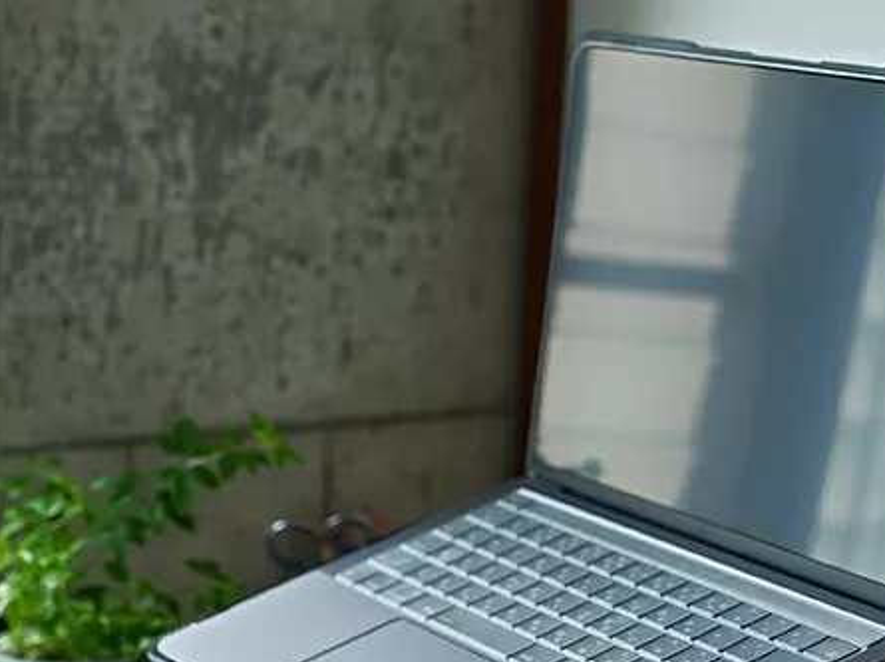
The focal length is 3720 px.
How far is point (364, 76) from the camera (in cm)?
181.3
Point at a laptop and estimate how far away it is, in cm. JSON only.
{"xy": [679, 466], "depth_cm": 156.3}
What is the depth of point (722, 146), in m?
1.529
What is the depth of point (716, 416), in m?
1.541
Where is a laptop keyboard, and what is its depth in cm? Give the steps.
Position in the image: (601, 619)
Edge pixels: (343, 571), (852, 655)
Size in pixels = √((852 − 343)² + (655 − 571)²) = 516 px
Real size ≈ 21.0 cm
Distance = focal length × real size / size in pixels = 3720 × 21.0 / 516 = 151.4 cm
